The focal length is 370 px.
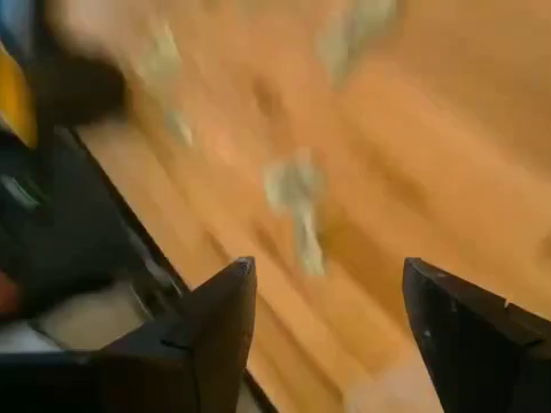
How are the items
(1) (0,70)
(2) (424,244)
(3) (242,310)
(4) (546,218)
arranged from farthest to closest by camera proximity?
(1) (0,70) > (2) (424,244) > (4) (546,218) > (3) (242,310)

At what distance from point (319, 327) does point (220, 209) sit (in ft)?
0.47

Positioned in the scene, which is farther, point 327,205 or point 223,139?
point 223,139

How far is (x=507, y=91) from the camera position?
0.567ft

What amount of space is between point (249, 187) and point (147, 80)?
18.4 cm

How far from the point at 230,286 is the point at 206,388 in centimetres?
2.4

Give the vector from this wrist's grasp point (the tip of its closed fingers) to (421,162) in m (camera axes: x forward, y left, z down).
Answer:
(0.102, -0.067, -0.044)

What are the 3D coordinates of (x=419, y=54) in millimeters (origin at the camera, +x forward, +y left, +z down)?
(199, -79, -83)

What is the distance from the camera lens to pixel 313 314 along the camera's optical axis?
0.30 metres

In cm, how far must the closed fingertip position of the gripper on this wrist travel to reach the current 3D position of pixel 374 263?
15.0

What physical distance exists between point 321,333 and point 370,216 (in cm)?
11.4

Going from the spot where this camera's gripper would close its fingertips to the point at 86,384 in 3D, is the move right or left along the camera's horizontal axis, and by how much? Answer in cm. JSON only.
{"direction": "left", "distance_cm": 3.5}

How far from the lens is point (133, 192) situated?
1.604 feet

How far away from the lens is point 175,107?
379 mm

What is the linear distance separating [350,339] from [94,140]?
453mm

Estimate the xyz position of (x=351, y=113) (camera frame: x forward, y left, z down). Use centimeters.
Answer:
(23.7, -4.9, -6.0)

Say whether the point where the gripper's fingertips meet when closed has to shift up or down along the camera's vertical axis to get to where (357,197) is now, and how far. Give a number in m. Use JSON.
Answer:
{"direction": "up", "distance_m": 0.025}

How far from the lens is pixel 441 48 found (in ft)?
0.62

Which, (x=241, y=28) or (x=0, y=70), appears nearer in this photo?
(x=241, y=28)

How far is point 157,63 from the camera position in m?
0.38

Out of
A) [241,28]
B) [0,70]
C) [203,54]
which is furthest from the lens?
[0,70]

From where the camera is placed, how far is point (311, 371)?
1.043 ft

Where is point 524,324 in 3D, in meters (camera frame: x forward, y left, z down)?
(0.064, -0.044, 0.021)

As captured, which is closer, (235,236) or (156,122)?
(235,236)

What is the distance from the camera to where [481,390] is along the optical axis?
0.07 m

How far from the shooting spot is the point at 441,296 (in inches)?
3.17

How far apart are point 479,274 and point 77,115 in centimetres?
39.1
